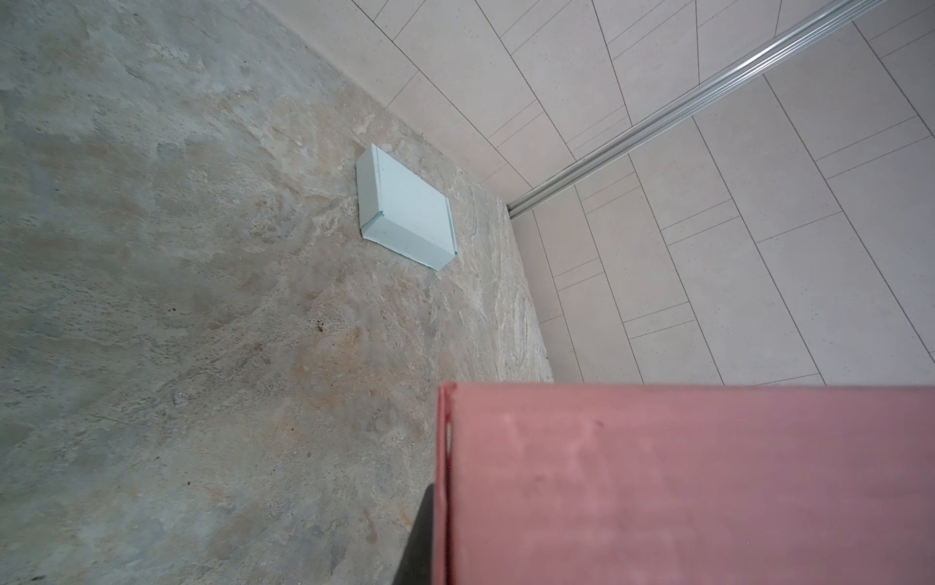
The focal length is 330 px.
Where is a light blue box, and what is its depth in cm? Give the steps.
Pixel: (404, 210)
Opposite edges: (357, 182), (456, 255)
Size in pixels = √((456 − 357)² + (255 − 182)²) = 123 px
True size ≈ 16.8 cm
Depth = focal length × true size / size in pixels = 330 × 16.8 / 123 = 45.1 cm
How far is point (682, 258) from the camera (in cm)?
70.4
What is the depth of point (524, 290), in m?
0.798
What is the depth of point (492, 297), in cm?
64.6
